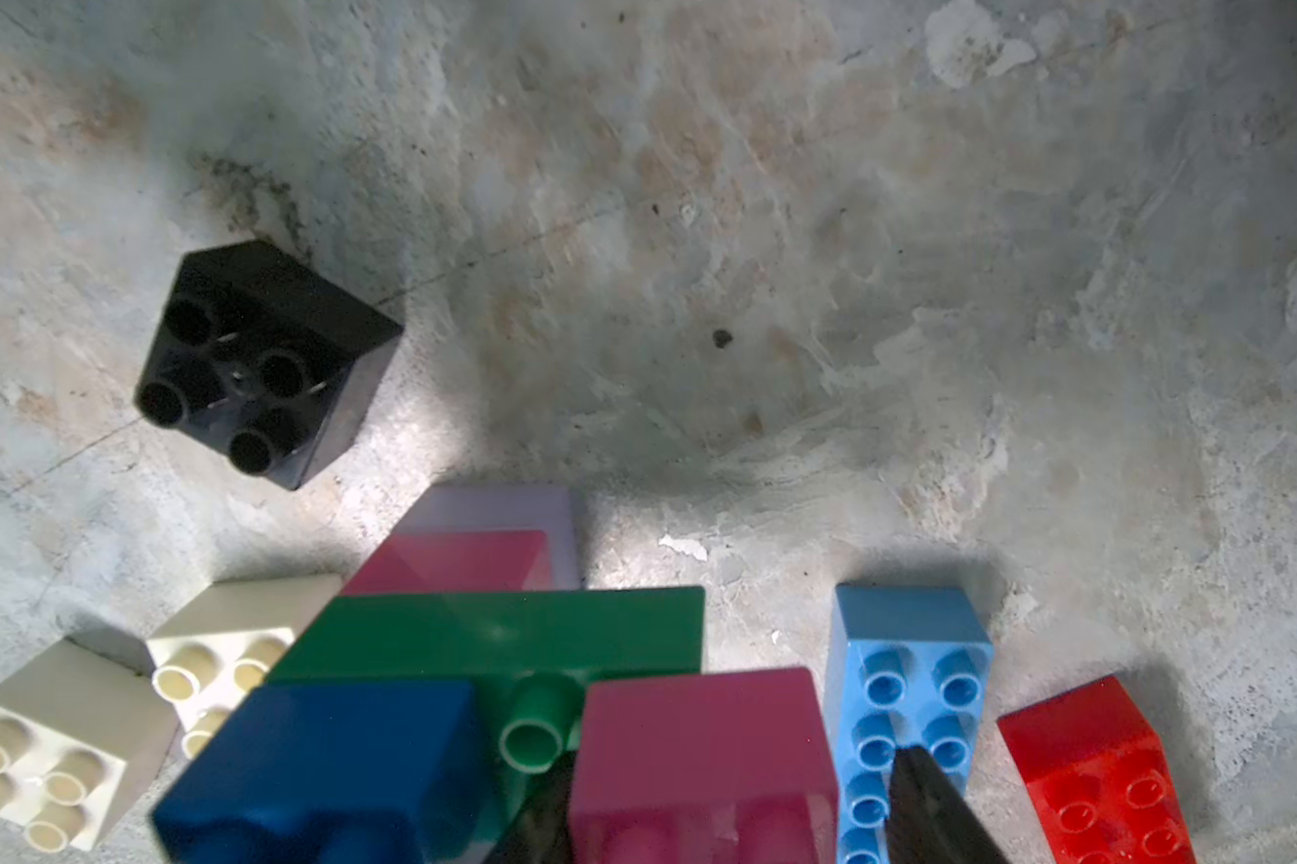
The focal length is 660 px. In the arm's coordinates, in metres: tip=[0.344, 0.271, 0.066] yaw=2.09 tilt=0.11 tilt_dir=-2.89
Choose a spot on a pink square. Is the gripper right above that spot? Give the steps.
Pink square: at (702, 771)
Going straight down, the gripper lands at: (733, 782)
Gap right in the picture ≈ -0.004 m
Gap up in the picture ≈ 0.016 m
Picture right, in the arm's axes = (cos(yaw), sin(yaw)) = (cos(2.09), sin(2.09)) = (-0.496, 0.868)
Picture up, in the arm's axes = (-sin(yaw), cos(yaw)) = (-0.868, -0.496)
Move = gap right × picture right + gap up × picture up = -0.004 × (-0.496, 0.868) + 0.016 × (-0.868, -0.496) = (-0.012, -0.011) m
Target = tip + move = (0.344, 0.271) + (-0.012, -0.011) = (0.332, 0.260) m
Distance to move = √((-0.012)² + (-0.011)²) = 0.016 m
Lined up (within 0.02 m)? 0.016 < 0.02, so yes
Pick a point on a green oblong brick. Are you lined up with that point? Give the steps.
Green oblong brick: at (483, 642)
Going straight down, the gripper lands at: (733, 782)
Gap right in the picture ≈ -0.038 m
Gap up in the picture ≈ 0.015 m
Picture right, in the arm's axes = (cos(yaw), sin(yaw)) = (cos(2.09), sin(2.09)) = (-0.496, 0.868)
Picture up, in the arm's axes = (-sin(yaw), cos(yaw)) = (-0.868, -0.496)
Move = gap right × picture right + gap up × picture up = -0.038 × (-0.496, 0.868) + 0.015 × (-0.868, -0.496) = (0.006, -0.040) m
Target = tip + move = (0.344, 0.271) + (0.006, -0.040) = (0.350, 0.231) m
Distance to move = √(0.006² + (-0.040)²) = 0.040 m
Lined up (within 0.02 m)? 0.040 ≥ 0.02, so no
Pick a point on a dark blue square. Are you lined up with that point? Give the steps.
Dark blue square: at (321, 771)
Going straight down, the gripper lands at: (733, 782)
Gap right in the picture ≈ -0.051 m
Gap up in the picture ≈ 0.013 m
Picture right, in the arm's axes = (cos(yaw), sin(yaw)) = (cos(2.09), sin(2.09)) = (-0.496, 0.868)
Picture up, in the arm's axes = (-sin(yaw), cos(yaw)) = (-0.868, -0.496)
Move = gap right × picture right + gap up × picture up = -0.051 × (-0.496, 0.868) + 0.013 × (-0.868, -0.496) = (0.014, -0.051) m
Target = tip + move = (0.344, 0.271) + (0.014, -0.051) = (0.358, 0.220) m
Distance to move = √(0.014² + (-0.051)²) = 0.053 m
Lined up (within 0.02 m)? 0.053 ≥ 0.02, so no
